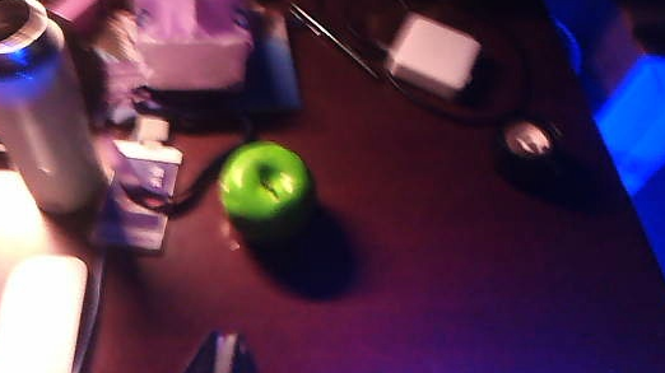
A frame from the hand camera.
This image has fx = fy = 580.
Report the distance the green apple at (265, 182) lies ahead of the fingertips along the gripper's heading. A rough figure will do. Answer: Along the gripper's pointing direction, the green apple at (265, 182) lies ahead of the fingertips by 13 in.
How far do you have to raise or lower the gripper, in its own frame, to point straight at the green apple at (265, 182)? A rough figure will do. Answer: The TCP, moving up or down in the gripper's frame to center on the green apple at (265, 182), needs to go 8 in down.
